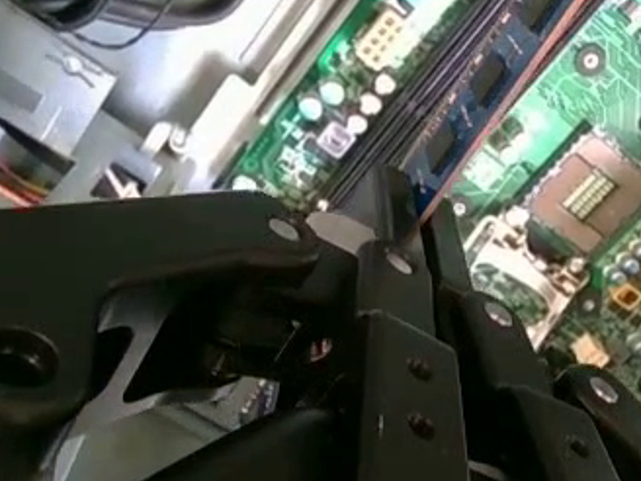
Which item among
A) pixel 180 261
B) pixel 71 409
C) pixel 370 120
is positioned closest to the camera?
pixel 71 409

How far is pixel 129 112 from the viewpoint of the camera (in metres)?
0.305

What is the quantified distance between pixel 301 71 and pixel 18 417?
9.37 inches

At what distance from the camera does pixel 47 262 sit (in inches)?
3.26

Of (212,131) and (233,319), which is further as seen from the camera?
(212,131)

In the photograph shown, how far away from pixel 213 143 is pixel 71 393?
9.41 inches

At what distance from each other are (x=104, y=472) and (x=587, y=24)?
245mm

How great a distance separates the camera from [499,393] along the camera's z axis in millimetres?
100

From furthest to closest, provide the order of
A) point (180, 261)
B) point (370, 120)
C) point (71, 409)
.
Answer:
point (370, 120) > point (180, 261) > point (71, 409)

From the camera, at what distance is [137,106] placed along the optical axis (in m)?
0.304

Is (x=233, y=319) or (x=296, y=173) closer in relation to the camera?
(x=233, y=319)

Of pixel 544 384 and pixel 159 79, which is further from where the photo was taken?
pixel 159 79

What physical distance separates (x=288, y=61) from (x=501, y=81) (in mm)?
140

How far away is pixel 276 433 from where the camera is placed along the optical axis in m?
0.083

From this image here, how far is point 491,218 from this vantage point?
303mm

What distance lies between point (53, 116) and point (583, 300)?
8.63 inches

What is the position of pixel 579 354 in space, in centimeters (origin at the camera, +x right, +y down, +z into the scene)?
(11.2, 4.9, 32.6)

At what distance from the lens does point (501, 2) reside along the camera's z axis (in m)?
0.263

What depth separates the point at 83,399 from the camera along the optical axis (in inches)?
2.78

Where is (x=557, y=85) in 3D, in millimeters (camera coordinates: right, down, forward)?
(88, -58, 282)

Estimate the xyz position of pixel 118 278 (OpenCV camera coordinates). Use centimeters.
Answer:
(-2.2, 0.4, 8.6)

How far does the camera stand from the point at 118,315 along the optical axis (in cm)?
8.8

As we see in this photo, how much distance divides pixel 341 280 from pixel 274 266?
1.5cm
